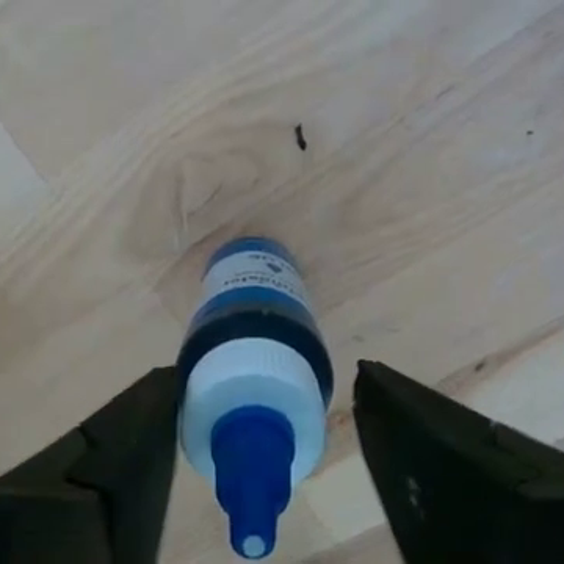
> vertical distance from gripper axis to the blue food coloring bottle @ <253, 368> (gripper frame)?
up 0.9 centimeters
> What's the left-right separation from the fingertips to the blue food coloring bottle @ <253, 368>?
left 0.3 centimeters
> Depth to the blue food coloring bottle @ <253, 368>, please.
~9.5 centimeters
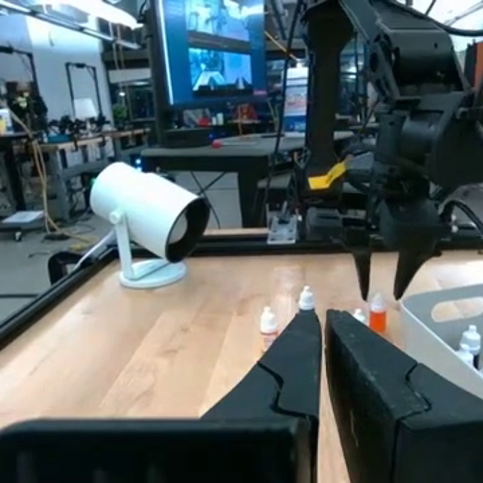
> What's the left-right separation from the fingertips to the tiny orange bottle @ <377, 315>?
right 10.1 centimeters
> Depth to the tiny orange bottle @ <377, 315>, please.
~48.9 centimeters
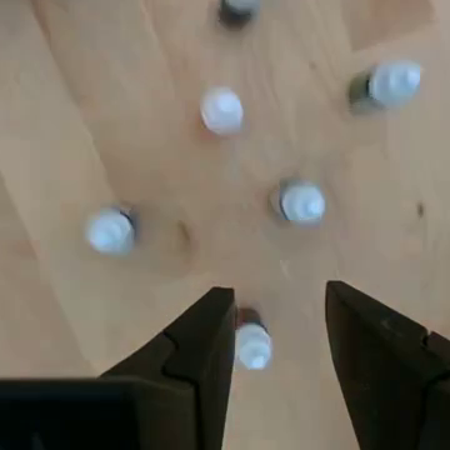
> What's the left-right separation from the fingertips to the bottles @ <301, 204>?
right 1.6 centimeters
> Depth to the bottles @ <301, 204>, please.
~17.8 centimeters
